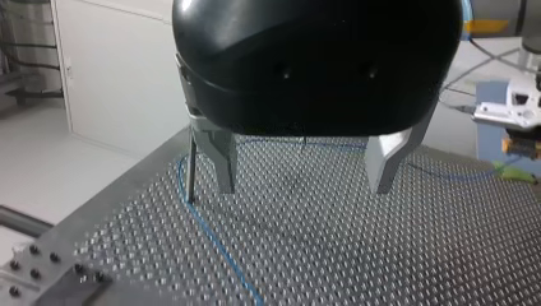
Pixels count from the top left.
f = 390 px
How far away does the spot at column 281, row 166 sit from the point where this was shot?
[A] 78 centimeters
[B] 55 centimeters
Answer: A
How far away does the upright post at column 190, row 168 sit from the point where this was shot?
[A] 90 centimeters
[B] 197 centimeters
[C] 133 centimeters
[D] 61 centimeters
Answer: D
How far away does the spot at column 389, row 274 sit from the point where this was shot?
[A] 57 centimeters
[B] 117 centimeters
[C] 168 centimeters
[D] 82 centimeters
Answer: A
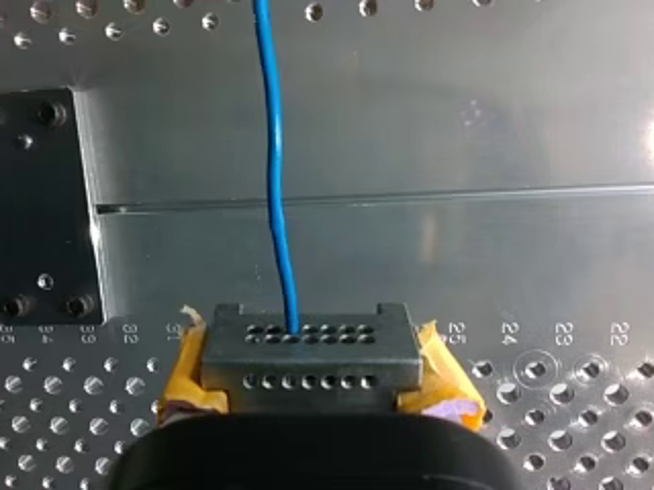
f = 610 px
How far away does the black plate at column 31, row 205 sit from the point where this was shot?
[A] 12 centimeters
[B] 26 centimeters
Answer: B
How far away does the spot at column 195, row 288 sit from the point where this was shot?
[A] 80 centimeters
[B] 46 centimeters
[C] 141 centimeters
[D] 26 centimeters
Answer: D
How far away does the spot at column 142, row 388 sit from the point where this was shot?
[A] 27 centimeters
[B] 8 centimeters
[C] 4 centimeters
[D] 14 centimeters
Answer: A
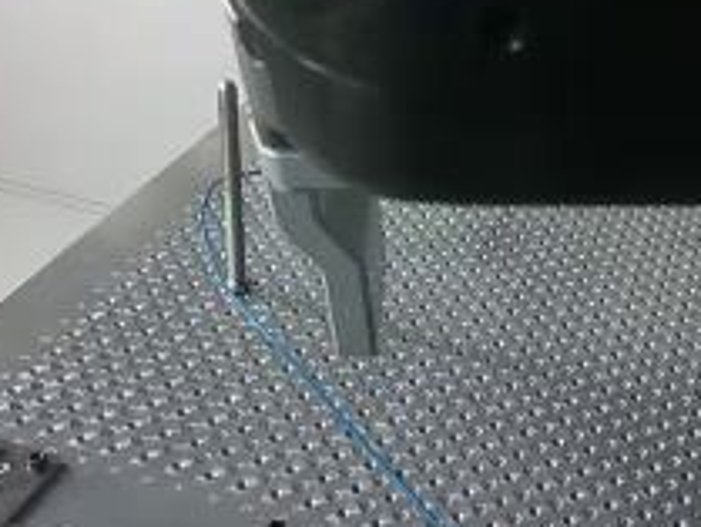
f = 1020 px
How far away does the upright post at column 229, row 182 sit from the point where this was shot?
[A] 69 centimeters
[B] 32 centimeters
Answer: A
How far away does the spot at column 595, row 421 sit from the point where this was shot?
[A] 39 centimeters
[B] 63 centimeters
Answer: B
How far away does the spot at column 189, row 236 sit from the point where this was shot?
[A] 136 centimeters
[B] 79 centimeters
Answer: B
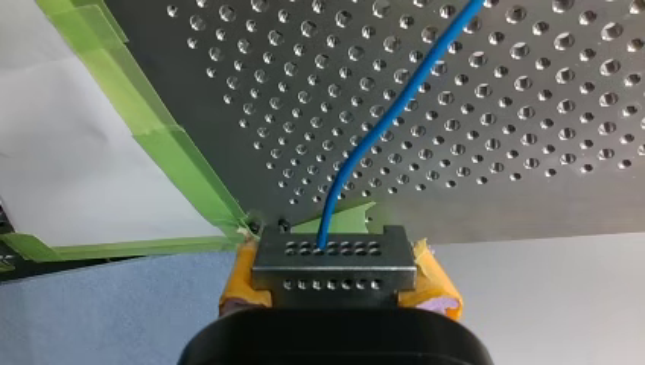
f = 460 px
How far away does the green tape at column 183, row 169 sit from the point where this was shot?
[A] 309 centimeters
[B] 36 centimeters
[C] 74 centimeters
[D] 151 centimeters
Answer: B
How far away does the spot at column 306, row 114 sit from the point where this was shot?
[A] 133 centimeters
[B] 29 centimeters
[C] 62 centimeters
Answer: B
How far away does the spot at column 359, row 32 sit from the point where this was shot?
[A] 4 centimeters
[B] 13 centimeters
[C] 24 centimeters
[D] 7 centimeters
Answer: C
